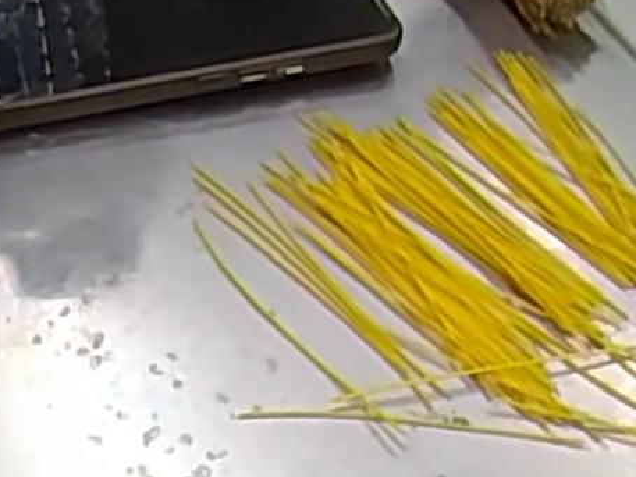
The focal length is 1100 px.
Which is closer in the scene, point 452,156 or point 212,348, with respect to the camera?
point 212,348

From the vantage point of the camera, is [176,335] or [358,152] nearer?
[176,335]

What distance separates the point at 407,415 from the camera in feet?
0.987

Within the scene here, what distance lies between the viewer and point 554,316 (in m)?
0.328

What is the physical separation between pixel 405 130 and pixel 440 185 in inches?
1.11

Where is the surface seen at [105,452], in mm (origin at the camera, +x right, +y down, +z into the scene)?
(-55, 55, 280)

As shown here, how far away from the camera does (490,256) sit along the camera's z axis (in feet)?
1.109

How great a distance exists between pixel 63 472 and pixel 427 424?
98 millimetres

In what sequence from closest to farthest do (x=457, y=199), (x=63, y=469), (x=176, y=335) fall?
(x=63, y=469) → (x=176, y=335) → (x=457, y=199)

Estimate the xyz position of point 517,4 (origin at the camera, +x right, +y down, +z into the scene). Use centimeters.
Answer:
(7.6, -9.0, 42.4)

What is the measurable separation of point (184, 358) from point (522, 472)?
0.095 meters

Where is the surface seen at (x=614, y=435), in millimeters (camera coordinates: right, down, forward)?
(80, 54, 305)

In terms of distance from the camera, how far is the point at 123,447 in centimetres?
28.2

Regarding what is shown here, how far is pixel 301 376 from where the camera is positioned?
30.4 cm

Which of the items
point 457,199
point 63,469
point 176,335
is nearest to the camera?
point 63,469

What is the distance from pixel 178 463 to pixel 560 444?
0.102m

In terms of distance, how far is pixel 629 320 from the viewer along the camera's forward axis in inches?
13.08

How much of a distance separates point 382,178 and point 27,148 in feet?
0.380

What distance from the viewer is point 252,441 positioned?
289 millimetres

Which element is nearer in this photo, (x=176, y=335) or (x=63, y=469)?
(x=63, y=469)

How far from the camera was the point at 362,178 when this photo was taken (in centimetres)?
34.7

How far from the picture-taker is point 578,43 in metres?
0.417

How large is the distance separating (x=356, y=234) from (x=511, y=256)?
0.048 m
